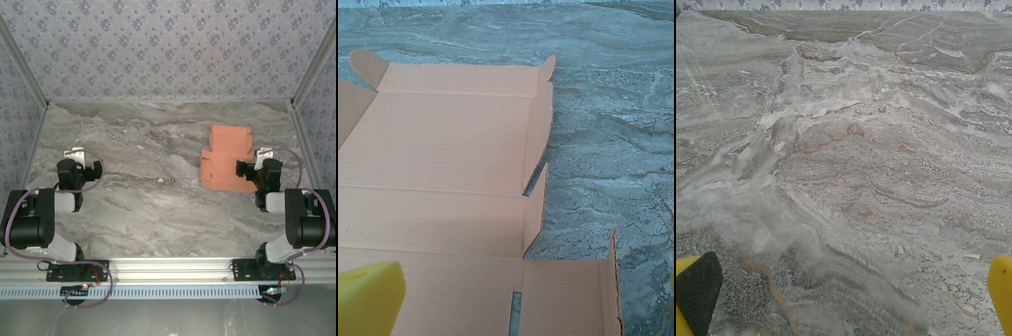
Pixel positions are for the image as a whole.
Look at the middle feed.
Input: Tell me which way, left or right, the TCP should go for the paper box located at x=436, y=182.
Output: left
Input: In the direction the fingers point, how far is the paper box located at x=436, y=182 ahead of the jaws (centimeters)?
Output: approximately 9 cm
